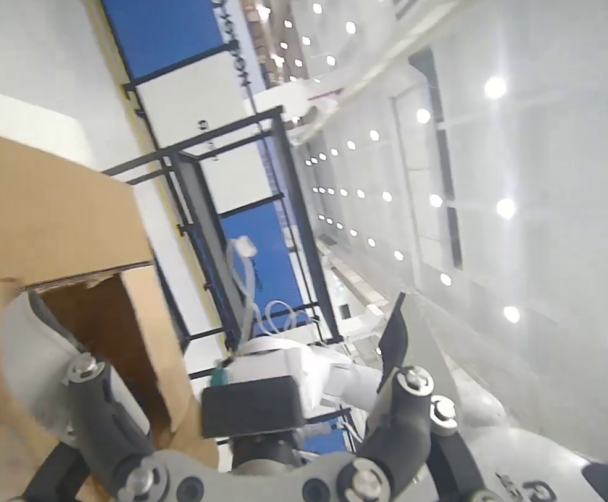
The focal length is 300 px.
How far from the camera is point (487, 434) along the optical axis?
18.34 inches

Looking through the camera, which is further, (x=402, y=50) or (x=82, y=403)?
(x=402, y=50)

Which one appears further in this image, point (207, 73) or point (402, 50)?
point (402, 50)

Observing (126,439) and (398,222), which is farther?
(398,222)

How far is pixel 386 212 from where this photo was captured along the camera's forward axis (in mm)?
6676

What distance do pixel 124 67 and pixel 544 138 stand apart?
4939 millimetres

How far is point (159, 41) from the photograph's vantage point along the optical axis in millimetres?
2557

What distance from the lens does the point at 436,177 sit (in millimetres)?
5551

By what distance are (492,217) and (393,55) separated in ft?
9.518

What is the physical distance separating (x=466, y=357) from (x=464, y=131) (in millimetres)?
3786

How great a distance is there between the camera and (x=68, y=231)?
25.7cm

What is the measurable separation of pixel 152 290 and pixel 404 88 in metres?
6.090

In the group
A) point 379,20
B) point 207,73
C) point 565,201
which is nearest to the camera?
point 207,73

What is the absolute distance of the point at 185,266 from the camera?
9.496 ft

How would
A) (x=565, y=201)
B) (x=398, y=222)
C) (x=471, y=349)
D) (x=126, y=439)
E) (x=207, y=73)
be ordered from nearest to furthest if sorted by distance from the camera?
(x=126, y=439) → (x=207, y=73) → (x=565, y=201) → (x=471, y=349) → (x=398, y=222)

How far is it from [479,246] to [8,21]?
5.999 metres

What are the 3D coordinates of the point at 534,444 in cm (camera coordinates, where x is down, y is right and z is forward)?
(27.3, 33.1, 42.2)

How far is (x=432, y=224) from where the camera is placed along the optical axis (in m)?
5.893

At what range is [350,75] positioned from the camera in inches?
212.69

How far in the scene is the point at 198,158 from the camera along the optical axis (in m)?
1.162

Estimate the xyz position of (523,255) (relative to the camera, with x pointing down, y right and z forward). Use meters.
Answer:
(0.077, 3.191, 4.734)

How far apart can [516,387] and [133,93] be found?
21.697 feet

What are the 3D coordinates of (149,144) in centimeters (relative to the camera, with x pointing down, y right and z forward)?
(-106.7, -151.4, 281.7)
